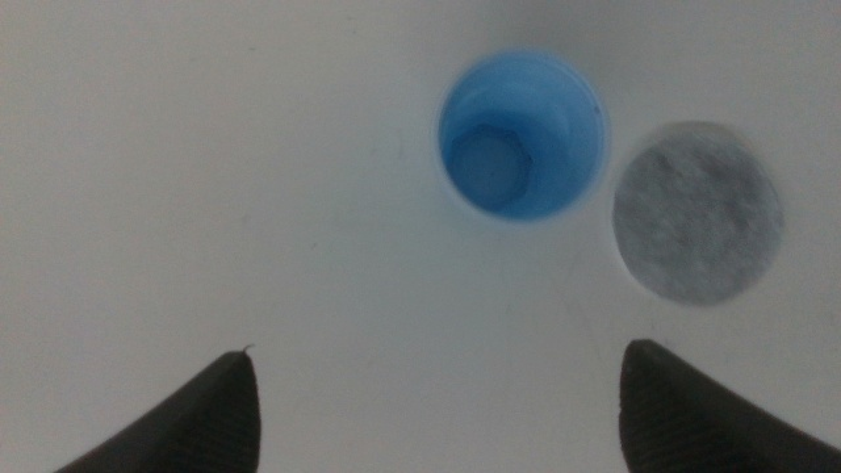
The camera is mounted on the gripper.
In the wrist cam view, is the cup up or down from where the gripper points, and by how much, in millimetres? Return JSON. Count down as positive. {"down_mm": -7}
Which way is the cup from the gripper, left or right? Return JSON. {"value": "right"}
How far does the arm still need to advance before the fingertips are even with the cup, in millimetres? Return JSON. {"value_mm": 200}
